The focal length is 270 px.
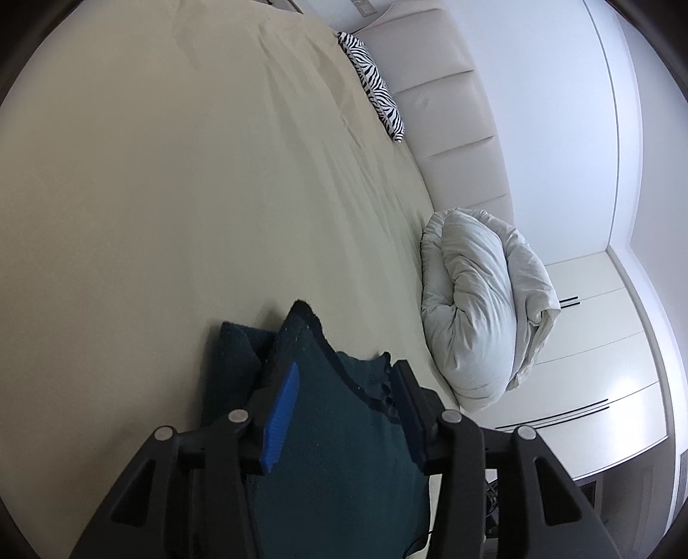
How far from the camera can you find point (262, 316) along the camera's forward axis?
0.170m

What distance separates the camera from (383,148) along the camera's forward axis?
746 mm

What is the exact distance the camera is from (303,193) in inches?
9.81

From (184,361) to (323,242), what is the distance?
0.189 metres

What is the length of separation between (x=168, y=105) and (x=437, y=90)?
1.437 metres

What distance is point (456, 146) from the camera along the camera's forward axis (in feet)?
4.062

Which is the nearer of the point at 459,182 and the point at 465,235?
the point at 465,235

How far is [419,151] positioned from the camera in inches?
51.16

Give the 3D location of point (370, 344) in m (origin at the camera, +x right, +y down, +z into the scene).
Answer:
(0.031, 0.058, 0.320)

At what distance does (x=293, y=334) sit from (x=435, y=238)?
850 millimetres

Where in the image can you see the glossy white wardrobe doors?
(602, 344)

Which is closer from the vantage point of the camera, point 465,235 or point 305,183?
point 305,183

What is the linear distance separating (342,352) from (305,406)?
0.253 feet

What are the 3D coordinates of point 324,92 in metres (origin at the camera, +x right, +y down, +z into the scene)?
(-0.038, -0.381, 0.379)

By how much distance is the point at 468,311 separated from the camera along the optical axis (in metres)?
0.580

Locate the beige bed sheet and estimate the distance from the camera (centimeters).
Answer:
[172, 194], 11.8 centimeters

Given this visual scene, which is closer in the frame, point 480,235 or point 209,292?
point 209,292

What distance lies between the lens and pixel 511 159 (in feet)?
4.386

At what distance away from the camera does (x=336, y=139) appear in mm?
373
